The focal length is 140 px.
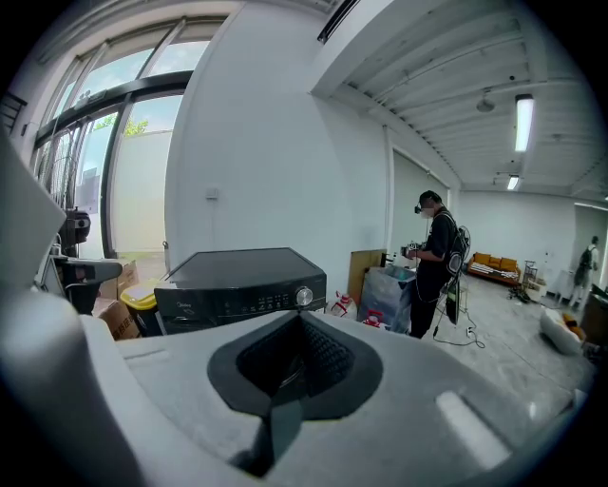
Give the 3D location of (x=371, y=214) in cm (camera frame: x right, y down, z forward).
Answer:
(82.9, -29.9, 157.7)

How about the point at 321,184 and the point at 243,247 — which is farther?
the point at 321,184

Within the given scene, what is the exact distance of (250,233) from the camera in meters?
1.093

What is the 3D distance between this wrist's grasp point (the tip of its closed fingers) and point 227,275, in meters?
0.451

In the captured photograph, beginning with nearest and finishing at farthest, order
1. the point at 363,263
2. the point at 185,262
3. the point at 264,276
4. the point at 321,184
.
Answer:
the point at 264,276
the point at 185,262
the point at 321,184
the point at 363,263

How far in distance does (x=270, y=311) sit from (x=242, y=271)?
0.184 meters

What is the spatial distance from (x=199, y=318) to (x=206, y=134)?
1234mm

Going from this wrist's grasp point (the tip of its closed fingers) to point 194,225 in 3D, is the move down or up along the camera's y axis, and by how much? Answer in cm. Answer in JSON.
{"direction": "up", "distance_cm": 15.7}

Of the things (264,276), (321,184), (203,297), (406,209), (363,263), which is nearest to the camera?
(203,297)

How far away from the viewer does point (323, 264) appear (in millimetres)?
1397

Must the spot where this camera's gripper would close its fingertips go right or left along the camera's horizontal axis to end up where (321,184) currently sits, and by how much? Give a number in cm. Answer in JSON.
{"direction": "right", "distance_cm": 19.1}

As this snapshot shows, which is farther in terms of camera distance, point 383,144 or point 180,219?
point 383,144

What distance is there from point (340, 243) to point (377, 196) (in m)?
0.778

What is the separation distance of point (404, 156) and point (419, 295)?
7.218ft

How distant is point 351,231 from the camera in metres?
1.477

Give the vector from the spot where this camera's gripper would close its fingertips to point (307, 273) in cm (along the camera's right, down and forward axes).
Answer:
(2.8, 7.0, 40.8)

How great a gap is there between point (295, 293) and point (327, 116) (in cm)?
161.5

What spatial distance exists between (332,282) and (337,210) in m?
0.747

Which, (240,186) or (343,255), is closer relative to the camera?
(240,186)

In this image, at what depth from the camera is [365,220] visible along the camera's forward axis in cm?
154.3

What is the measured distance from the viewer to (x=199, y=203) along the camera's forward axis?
3.011 feet

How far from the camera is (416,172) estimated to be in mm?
2125

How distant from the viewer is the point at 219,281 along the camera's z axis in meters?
0.419

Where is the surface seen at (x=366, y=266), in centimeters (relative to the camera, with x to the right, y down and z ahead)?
(76.9, 32.1, 160.5)

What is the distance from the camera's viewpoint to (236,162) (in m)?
0.967

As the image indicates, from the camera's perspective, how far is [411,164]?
2039 mm

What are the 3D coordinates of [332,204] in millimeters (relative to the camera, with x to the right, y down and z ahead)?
(292, -335, 1338)
